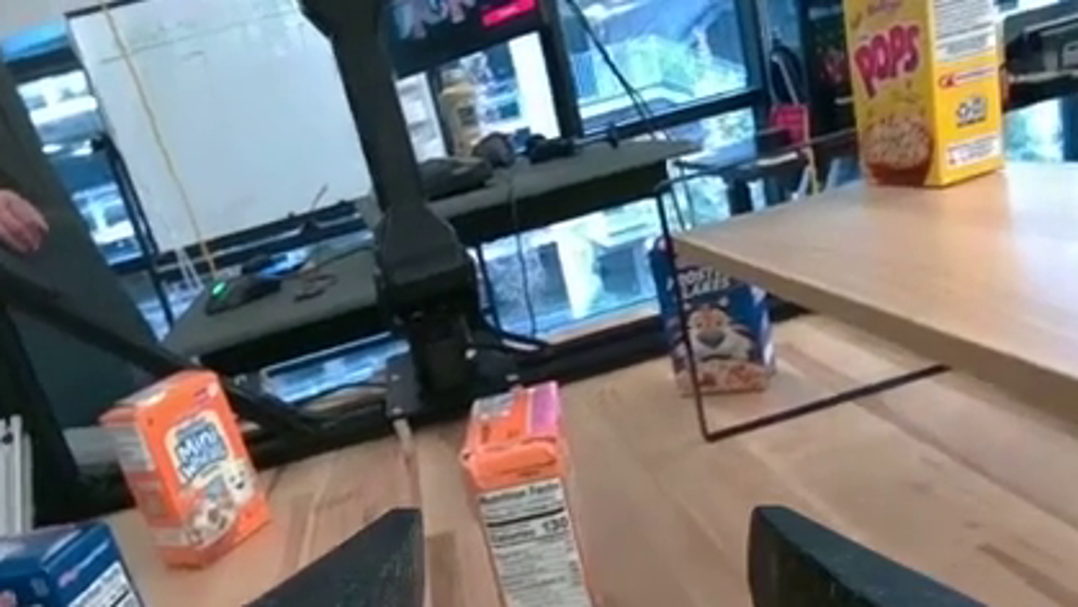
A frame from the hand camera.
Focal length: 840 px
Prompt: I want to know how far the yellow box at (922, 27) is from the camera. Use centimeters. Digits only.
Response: 44

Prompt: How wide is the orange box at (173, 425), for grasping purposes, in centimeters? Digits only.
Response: 8

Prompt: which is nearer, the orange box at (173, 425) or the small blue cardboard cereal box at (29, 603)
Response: small blue cardboard cereal box

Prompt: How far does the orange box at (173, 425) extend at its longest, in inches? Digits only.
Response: 5

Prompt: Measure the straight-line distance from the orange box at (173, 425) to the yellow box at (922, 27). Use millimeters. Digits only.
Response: 520

